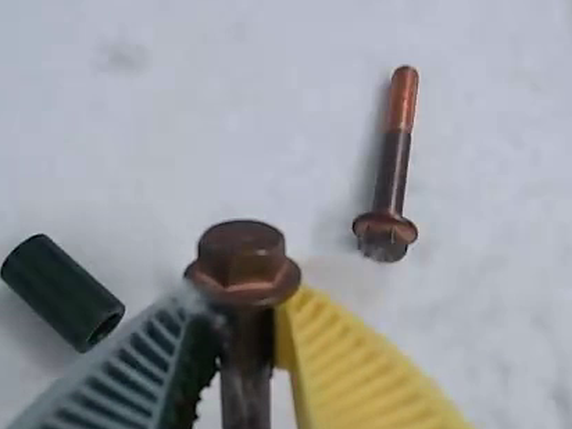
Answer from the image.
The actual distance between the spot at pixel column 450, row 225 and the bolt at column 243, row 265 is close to thirteen centimetres.
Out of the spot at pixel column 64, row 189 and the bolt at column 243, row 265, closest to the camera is the bolt at column 243, row 265.
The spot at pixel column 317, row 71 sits twenty-four centimetres from the camera.
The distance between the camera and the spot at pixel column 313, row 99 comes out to twenty-four centimetres.
